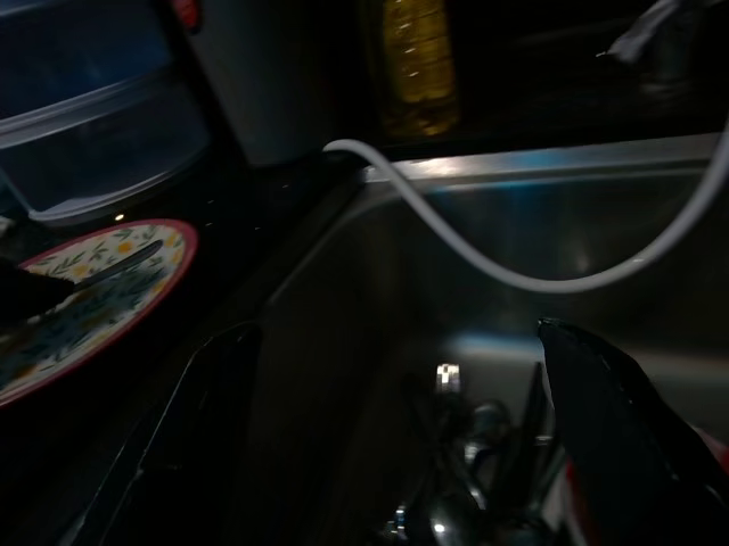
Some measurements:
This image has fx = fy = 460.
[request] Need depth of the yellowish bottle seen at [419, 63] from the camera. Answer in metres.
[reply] 0.40 m.
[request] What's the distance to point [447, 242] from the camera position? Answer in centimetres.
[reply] 39 cm.
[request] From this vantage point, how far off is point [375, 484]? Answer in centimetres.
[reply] 37 cm.
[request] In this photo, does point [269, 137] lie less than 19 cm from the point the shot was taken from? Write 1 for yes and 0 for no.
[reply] 0
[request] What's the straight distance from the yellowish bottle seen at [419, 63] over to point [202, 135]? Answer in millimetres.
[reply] 284 mm.
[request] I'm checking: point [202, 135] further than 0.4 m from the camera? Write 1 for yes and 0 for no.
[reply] 1
